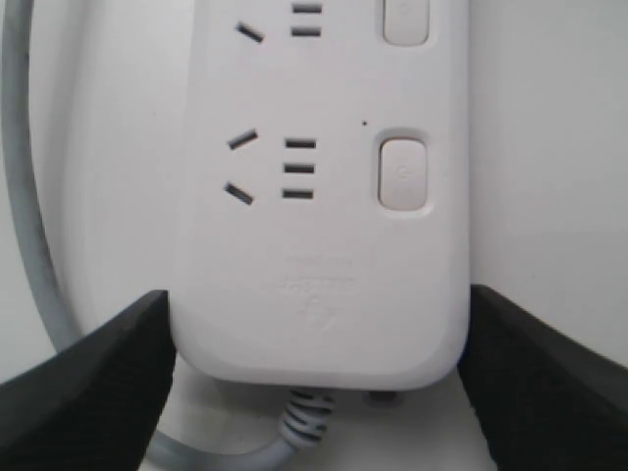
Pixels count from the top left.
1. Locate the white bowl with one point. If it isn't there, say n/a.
n/a
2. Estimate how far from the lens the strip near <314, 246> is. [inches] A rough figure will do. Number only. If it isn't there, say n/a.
4
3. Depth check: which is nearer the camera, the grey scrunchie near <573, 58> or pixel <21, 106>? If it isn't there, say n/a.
n/a
